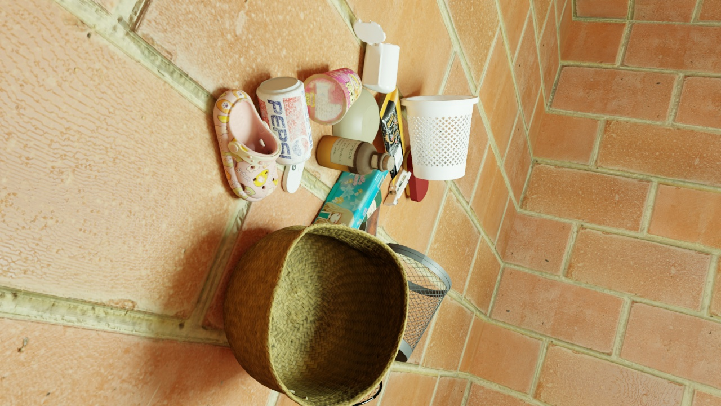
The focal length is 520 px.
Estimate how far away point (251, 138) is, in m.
0.783
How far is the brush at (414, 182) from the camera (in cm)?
148.5
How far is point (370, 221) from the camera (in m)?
1.309
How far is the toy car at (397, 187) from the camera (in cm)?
139.9
